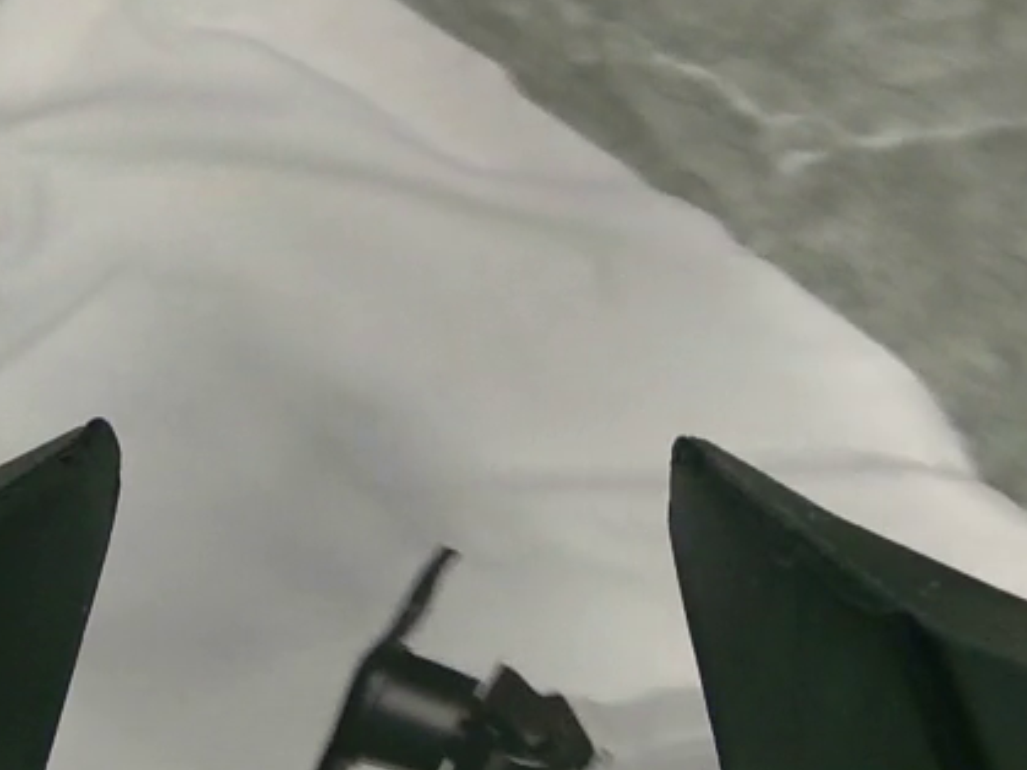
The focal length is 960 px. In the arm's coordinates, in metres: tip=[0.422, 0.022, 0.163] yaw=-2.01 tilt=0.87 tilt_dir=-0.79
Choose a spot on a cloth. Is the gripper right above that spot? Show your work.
Cloth: at (212, 204)
Spot straight below the gripper: (225, 362)
Error right in the image ≈ -0.004 m
Error up in the image ≈ 0.047 m
Image right, in the arm's axes = (cos(yaw), sin(yaw)) = (cos(-2.01), sin(-2.01)) = (-0.425, -0.905)
Image up, in the arm's axes = (-sin(yaw), cos(yaw)) = (0.905, -0.425)
Move = error right * image right + error up * image up = -0.004 * (-0.425, -0.905) + 0.047 * (0.905, -0.425) = (0.044, -0.016) m
Target = tip + move = (0.422, 0.022) + (0.044, -0.016) = (0.466, 0.006) m
Distance to move = sqrt(0.044^2 + (-0.016)^2) = 0.047 m
Lined up (within 0.02 m)? 0.047 >= 0.02, so no
